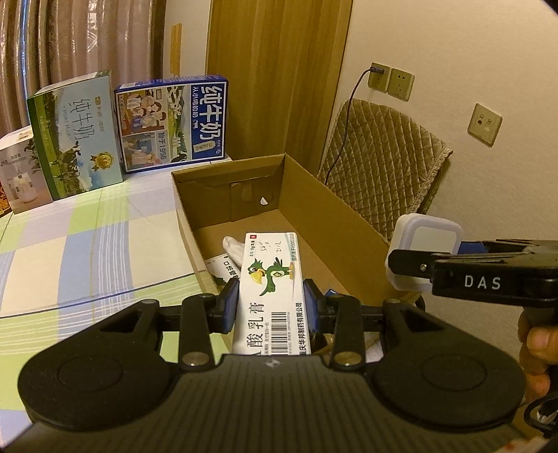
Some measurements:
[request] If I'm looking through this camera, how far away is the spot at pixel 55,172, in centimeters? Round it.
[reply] 44cm
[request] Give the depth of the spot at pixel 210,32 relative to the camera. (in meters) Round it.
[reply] 0.55m
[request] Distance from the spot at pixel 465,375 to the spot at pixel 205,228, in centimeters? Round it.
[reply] 47cm
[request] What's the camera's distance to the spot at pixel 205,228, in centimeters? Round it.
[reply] 48cm
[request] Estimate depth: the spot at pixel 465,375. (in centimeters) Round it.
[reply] 4cm
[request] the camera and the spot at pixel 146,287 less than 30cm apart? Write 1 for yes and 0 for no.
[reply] 0
